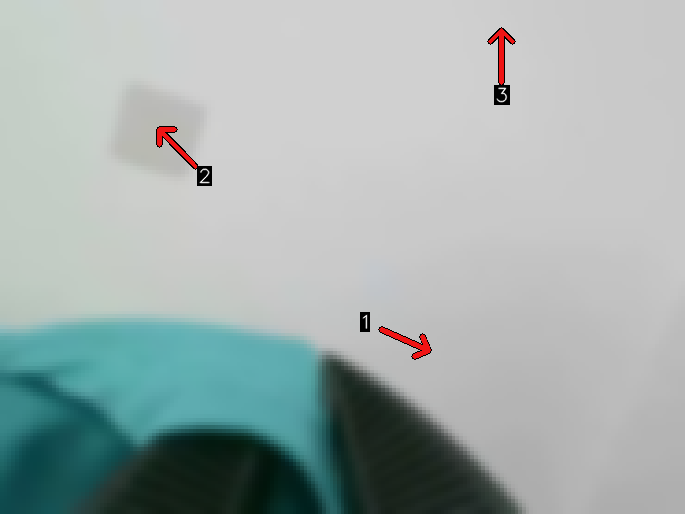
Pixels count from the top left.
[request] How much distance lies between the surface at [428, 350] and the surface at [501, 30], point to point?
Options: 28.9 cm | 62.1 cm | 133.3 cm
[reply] 28.9 cm
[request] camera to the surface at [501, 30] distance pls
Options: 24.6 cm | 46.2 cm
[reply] 46.2 cm
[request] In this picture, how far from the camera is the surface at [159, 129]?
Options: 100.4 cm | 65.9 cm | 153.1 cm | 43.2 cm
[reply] 43.2 cm
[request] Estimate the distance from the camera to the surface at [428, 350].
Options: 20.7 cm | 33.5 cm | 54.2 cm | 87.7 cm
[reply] 54.2 cm
